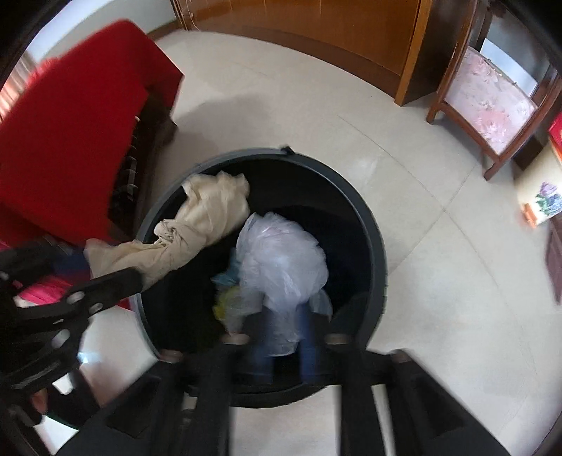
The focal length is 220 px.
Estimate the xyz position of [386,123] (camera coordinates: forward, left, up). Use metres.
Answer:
(0.539, -0.319, 0.367)

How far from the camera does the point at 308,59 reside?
2.309ft

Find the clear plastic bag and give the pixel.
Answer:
[281,259]

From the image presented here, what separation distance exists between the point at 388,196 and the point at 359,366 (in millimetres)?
475

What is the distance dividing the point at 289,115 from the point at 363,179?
30.2 centimetres

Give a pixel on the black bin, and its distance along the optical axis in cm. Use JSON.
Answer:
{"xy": [379, 245], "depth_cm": 17.0}

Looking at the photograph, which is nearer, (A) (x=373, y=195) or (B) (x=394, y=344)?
(B) (x=394, y=344)

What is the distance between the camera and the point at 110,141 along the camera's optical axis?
0.865ft

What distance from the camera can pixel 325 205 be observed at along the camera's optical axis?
231 mm

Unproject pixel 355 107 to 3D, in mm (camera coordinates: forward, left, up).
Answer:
(567, -229, 431)

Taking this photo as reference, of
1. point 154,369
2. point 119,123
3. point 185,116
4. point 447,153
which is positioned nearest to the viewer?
point 154,369

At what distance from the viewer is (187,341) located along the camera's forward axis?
0.699 ft

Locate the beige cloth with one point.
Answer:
[207, 218]

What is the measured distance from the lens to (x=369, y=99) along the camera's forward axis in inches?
22.91

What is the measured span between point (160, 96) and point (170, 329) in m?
0.625

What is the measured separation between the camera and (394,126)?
0.533 m

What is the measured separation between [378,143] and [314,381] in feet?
1.984

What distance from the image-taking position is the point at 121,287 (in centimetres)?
9.5

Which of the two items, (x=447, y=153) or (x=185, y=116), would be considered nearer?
(x=447, y=153)

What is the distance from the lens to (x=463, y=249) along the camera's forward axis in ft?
1.316
